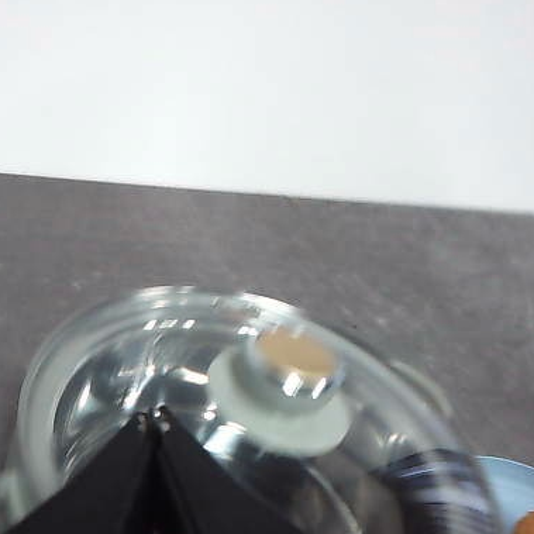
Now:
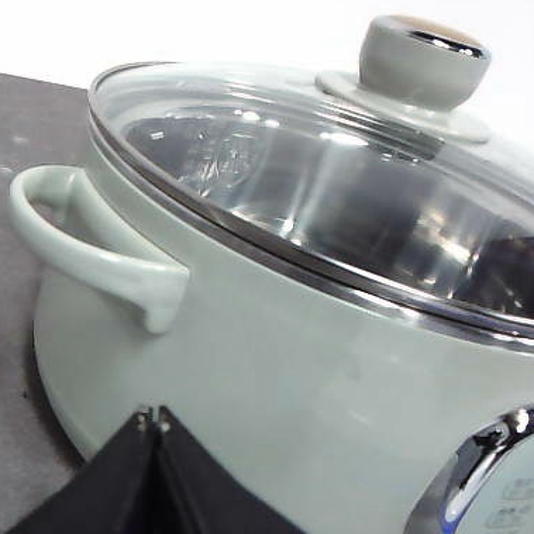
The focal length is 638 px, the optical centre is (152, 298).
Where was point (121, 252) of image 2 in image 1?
out of view
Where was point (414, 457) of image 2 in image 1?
out of view
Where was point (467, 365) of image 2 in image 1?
out of view
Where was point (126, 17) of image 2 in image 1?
[95, 109]
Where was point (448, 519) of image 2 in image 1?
out of view
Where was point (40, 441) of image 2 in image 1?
out of view
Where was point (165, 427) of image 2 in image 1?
on the gripper
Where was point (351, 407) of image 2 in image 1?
out of view
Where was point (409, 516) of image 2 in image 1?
out of view
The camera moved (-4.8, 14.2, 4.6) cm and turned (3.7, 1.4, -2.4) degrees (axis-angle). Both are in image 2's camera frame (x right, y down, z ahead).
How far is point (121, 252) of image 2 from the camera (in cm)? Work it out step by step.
Match in image 1: out of view, so can't triangulate
Estimated depth: about 20.2 cm
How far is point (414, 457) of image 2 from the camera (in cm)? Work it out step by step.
Match in image 1: out of view, so can't triangulate
Estimated depth: about 19.2 cm
